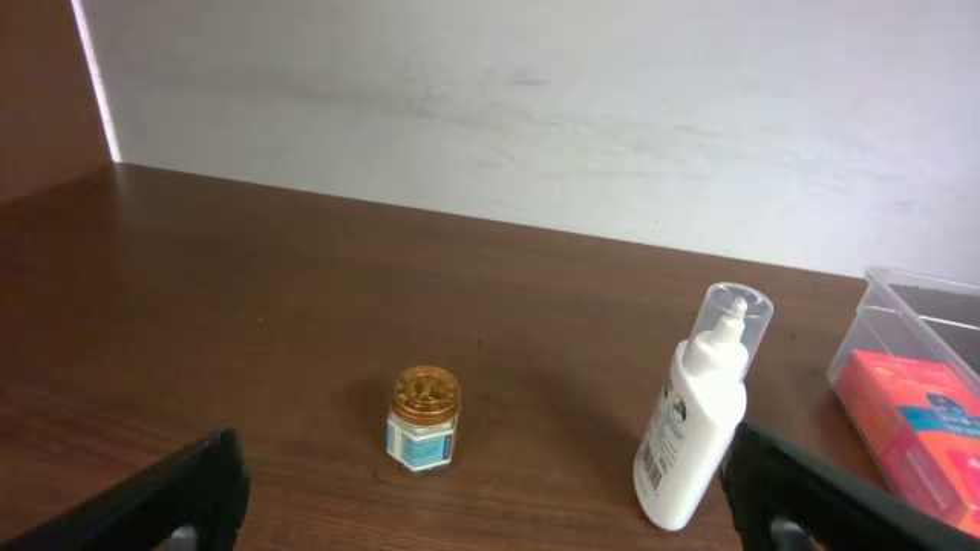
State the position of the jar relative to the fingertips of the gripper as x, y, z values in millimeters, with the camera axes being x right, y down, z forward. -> [-36, 40, 173]
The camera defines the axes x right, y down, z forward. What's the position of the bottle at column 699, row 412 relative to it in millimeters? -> [97, 63, 231]
